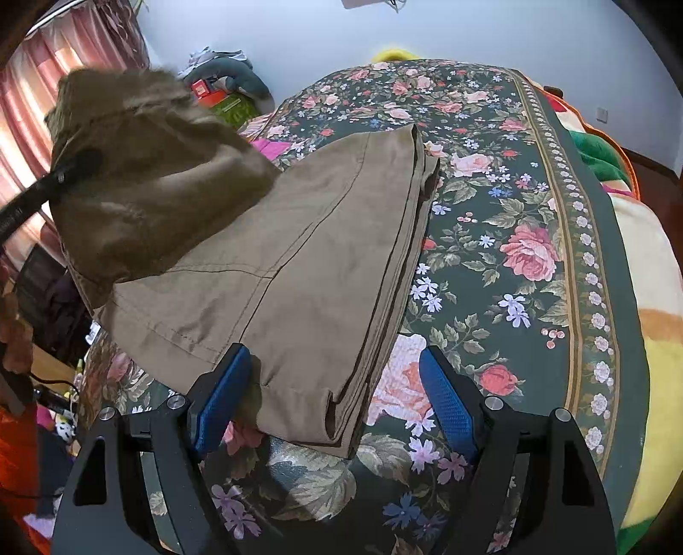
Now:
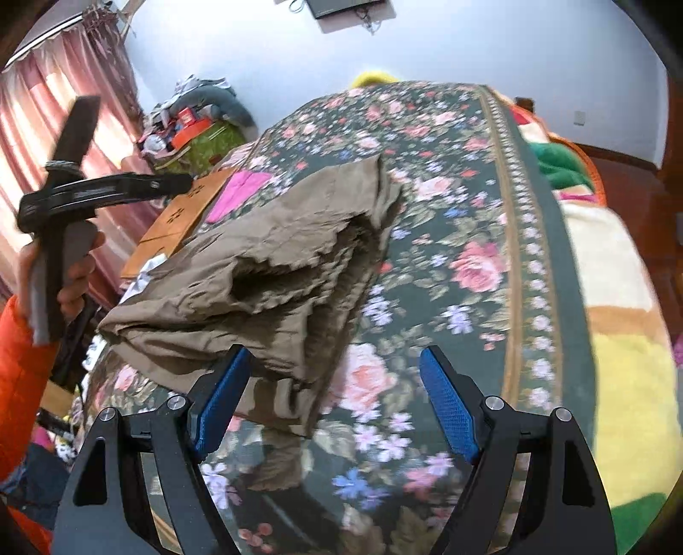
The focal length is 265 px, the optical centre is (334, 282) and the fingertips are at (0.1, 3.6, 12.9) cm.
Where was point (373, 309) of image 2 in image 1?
[422, 292]
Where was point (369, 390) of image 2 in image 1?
[423, 394]
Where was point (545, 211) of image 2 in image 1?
[593, 201]
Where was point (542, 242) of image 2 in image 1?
[593, 233]
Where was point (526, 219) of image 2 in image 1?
[576, 207]
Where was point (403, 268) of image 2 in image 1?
[448, 247]
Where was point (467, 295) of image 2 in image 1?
[522, 283]
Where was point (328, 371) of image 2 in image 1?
[373, 371]
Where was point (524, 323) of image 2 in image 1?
[583, 320]
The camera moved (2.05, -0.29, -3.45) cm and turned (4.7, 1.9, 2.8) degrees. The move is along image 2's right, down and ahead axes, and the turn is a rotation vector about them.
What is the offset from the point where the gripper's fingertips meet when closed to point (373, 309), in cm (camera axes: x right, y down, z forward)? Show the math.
Same point in image 1: (422, 292)
Lens distortion: small
Corrected for the turn = (422, 292) rotated by (-4.7, -1.9, -2.8) degrees = (414, 310)
Parallax in x = 414 - 373 = 41 px
Pixels from centre = 414 - 334 = 80 px
Depth = (focal length * move right - pixels from centre * move ahead) / parallax = (265 * 2.05 - 80 * (-3.45)) / 41 = (543.25 - (-276)) / 41 = 819.25 / 41 = 20.0 cm
Right of the camera = (x - centre x) * depth / focal length = (373 - 334) * 20.0 / 265 = 2.9 cm
Down from the camera = (y - centre y) * depth / focal length = (309 - 282) * 20.0 / 265 = 2.0 cm
Offset = (right, down, depth) - fingertips = (2.9, 2.0, 20.0) - (0.1, 3.6, 12.9) = (2.8, -1.6, 7.1) cm
Would closing now pinch that exact spot? no
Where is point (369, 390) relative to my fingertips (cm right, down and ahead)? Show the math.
Same point in image 1: (423, 394)
Lens distortion: too large to triangulate
Depth ≈ 14.0 cm
Right of the camera ≈ 2.0 cm
Down from the camera ≈ 6.1 cm
Offset = (right, down, depth) - fingertips = (2.0, 6.1, 14.0) - (0.1, 3.6, 12.9) = (1.9, 2.5, 1.1) cm
Would closing now pinch that exact spot? no
